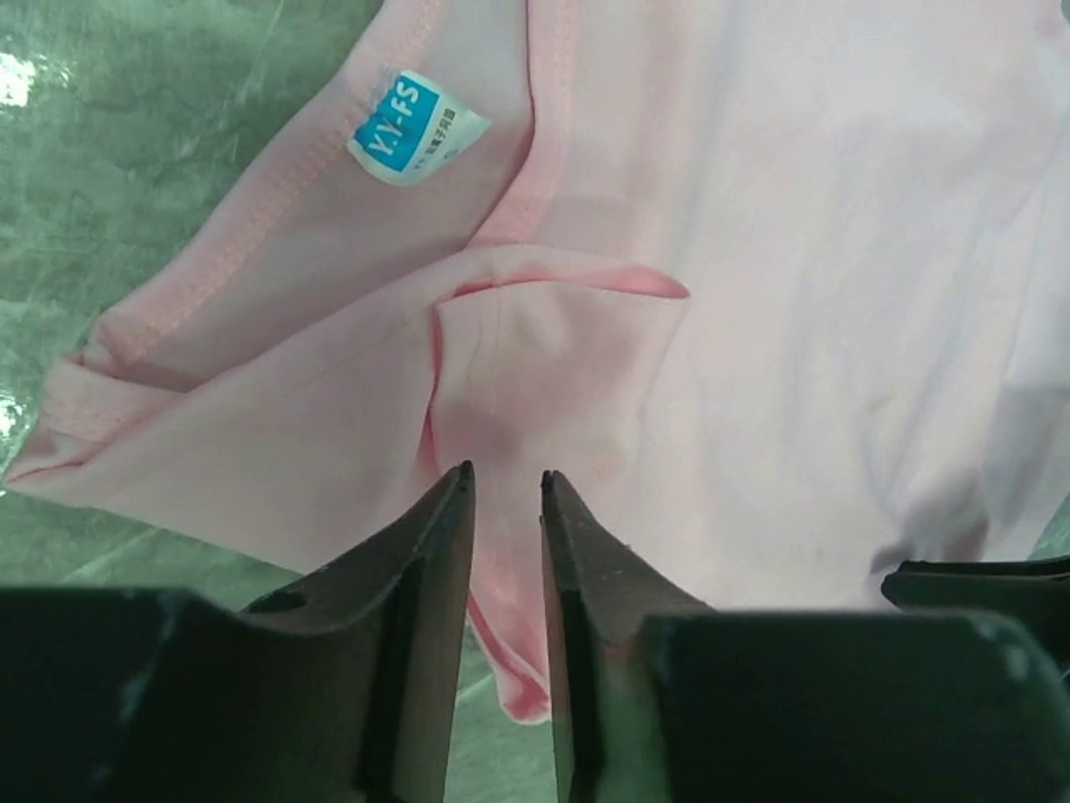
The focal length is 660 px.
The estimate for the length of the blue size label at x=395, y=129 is 0.020m.
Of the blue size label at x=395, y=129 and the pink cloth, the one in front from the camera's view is the blue size label.
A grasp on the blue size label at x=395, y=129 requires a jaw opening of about 0.012m.
